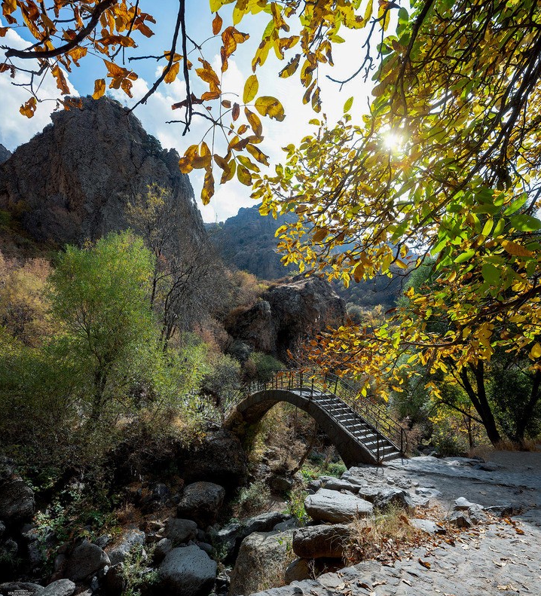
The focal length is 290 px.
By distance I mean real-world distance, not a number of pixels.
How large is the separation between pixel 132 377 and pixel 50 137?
3435cm

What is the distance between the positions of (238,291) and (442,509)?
26.9m

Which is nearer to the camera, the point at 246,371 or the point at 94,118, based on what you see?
the point at 246,371

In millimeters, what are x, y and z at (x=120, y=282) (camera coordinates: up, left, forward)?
(551, 5186, 10055)

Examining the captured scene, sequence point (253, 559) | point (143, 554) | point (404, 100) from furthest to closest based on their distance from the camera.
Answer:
point (143, 554) > point (253, 559) > point (404, 100)

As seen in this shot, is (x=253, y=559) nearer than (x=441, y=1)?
No

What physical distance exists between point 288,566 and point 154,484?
855 cm

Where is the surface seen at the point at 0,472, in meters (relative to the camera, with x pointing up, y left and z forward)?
(-4.43, 6.87, 7.41)

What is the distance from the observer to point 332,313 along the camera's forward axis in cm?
2798

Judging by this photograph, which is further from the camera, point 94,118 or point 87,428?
point 94,118

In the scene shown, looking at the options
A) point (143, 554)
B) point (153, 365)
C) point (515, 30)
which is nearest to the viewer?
point (515, 30)

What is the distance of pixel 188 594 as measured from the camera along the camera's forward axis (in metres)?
6.39

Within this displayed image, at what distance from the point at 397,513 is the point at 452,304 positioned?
304 cm

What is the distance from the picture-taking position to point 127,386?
9.86m

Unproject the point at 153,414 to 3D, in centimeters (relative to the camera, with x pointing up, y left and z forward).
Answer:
(-428, 433, 1076)

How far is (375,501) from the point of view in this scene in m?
4.53

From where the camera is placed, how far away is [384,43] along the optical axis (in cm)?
131

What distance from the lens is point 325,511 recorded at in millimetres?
4111

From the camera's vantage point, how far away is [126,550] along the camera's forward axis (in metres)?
7.05

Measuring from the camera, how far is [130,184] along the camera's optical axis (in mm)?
30838

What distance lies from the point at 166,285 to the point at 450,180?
1631cm

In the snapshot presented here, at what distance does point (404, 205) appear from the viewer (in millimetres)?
1504

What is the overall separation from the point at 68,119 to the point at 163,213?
81.7 feet
